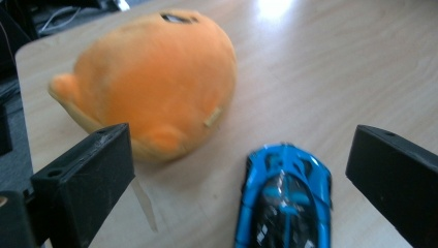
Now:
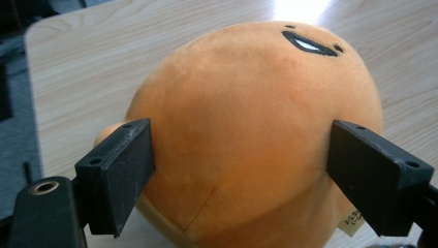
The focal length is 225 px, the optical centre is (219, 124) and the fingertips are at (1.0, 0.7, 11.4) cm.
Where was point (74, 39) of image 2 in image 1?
[51, 53]
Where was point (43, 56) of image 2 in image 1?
[29, 67]
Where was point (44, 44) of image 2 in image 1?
[30, 59]
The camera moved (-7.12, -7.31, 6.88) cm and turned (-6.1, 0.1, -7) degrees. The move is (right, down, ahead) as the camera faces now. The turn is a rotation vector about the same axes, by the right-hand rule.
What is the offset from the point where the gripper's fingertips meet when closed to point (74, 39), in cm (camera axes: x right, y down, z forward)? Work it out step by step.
Match in image 1: (51, 53)
Lens distortion: small
With the camera's turn undone = (51, 53) rotated by (6.1, -0.1, 7) degrees = (55, 4)
Disparity in y = 4 - 39 = -35 px
Pixels from centre = 4 - 124 = -120 px
Depth = (focal length · move down - pixels from centre · move ahead) / disparity = (225 · (-7.31) - (-120) · 6.88) / (-35) = (-1644.75 - (-825.6)) / (-35) = -819.15 / (-35) = 23.4 cm
Right of the camera = (x - centre x) · depth / focal length = (74 - 219) · 23.4 / 225 = -15.1 cm
Down from the camera = (y - centre y) · depth / focal length = (39 - 124) · 23.4 / 225 = -8.8 cm
From the fingertips = (right, down, depth) - fingertips = (-15.1, -8.8, 23.4) - (1.0, 0.7, 11.4) = (-16.1, -9.5, 12.0) cm
Would the fingertips close on that exact spot? no
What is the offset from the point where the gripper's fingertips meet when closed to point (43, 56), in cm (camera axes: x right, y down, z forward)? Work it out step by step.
Match in image 1: (29, 67)
Lens distortion: small
With the camera's turn undone = (29, 67) rotated by (6.1, -0.1, 7) degrees = (31, 17)
Disparity in y = 17 - 56 = -39 px
Pixels from centre = 17 - 124 = -107 px
Depth = (focal length · move down - pixels from centre · move ahead) / disparity = (225 · (-7.31) - (-107) · 6.88) / (-39) = (-1644.75 - (-736.16)) / (-39) = -908.59 / (-39) = 23.3 cm
Right of the camera ≈ -18.4 cm
Down from the camera ≈ -7.1 cm
From the fingertips = (right, down, depth) - fingertips = (-18.4, -7.1, 23.3) - (1.0, 0.7, 11.4) = (-19.4, -7.8, 11.9) cm
Would the fingertips close on that exact spot? no
